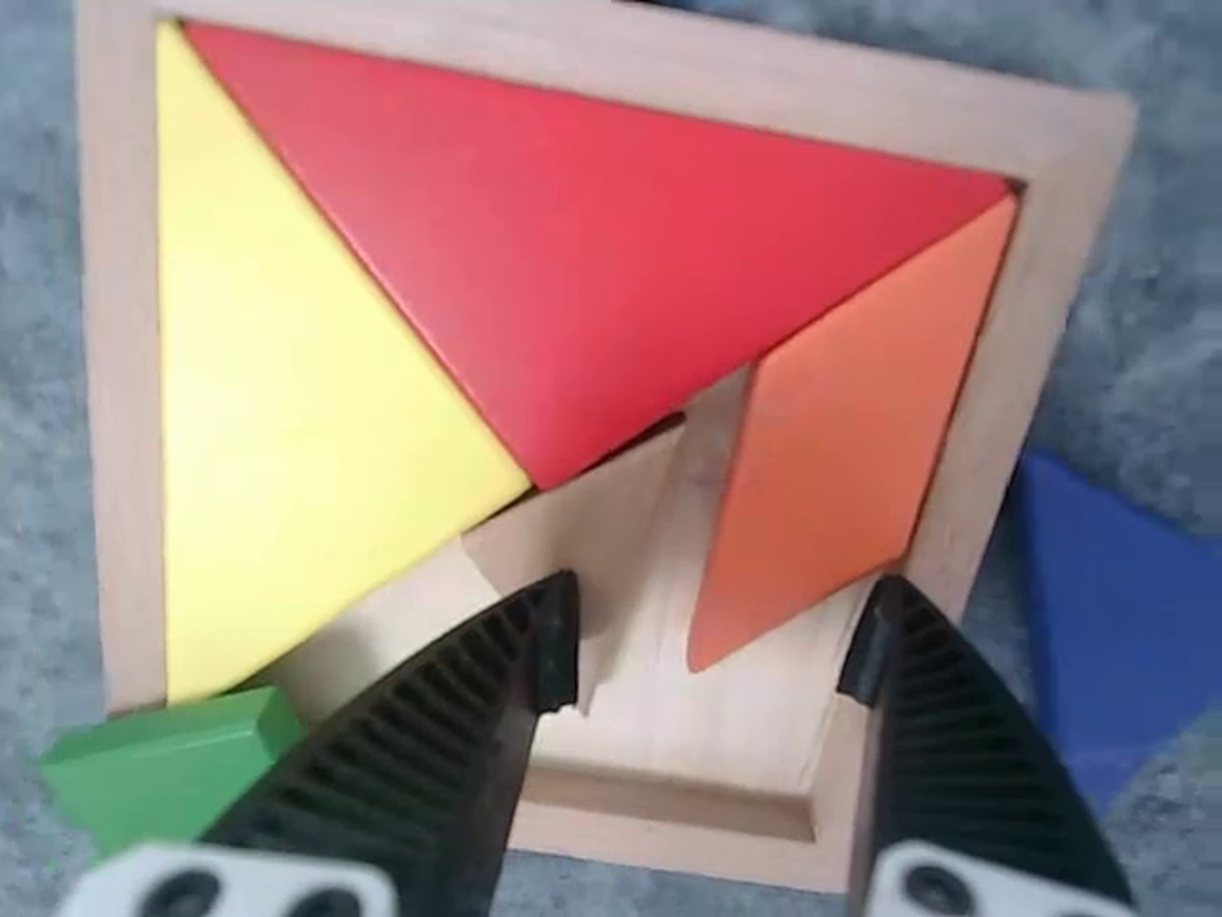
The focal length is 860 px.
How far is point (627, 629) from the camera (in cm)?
13.4
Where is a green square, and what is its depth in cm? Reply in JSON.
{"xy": [163, 763], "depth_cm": 12.8}
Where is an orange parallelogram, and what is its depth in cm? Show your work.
Pixel: (841, 430)
Opposite edges: (747, 402), (934, 462)
Size in the image = √((934 - 747)² + (462 - 402)²) = 196 px
Physical size ≈ 2.8 cm
Depth = focal length · physical size / size in the image = 860 · 2.8 / 196 = 12.3 cm
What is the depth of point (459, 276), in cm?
11.1
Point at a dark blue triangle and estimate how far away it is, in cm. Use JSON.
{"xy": [1117, 612], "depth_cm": 12.6}
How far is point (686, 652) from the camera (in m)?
0.134
